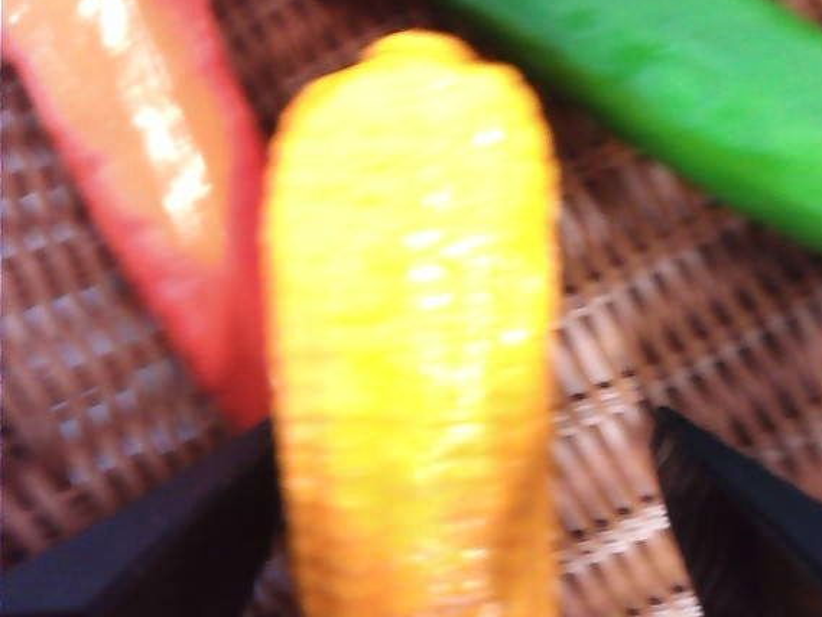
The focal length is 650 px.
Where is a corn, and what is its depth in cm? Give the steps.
Position in the image: (409, 226)
Edge pixels: (269, 323), (549, 323)
Size in the image = 549 − 269 = 280 px
Real size ≈ 4.4 cm
Distance from the camera = focal length × real size / size in the image = 650 × 4.4 / 280 = 10.2 cm
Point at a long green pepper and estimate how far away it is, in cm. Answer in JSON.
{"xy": [795, 119], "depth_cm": 10.1}
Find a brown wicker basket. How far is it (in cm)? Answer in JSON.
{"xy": [790, 350], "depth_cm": 13.3}
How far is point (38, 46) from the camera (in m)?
0.103
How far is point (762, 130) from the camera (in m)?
0.104
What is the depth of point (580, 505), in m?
0.140
